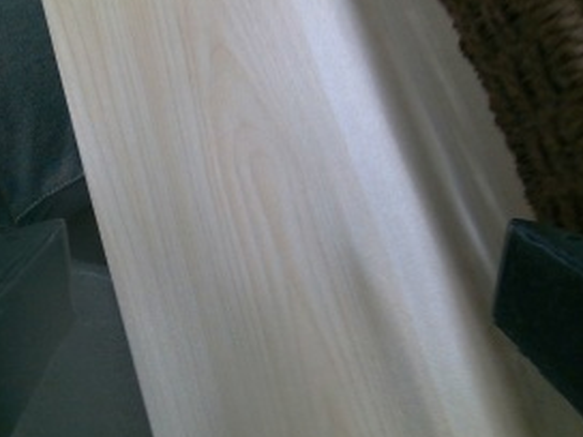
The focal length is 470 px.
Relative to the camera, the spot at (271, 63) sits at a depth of 194 millimetres.
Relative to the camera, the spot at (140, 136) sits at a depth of 193 millimetres.
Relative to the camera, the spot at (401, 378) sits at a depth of 176 millimetres.
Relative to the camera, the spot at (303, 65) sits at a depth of 193 millimetres.
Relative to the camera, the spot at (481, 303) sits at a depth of 178 millimetres.
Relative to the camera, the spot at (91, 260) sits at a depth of 302 millimetres.
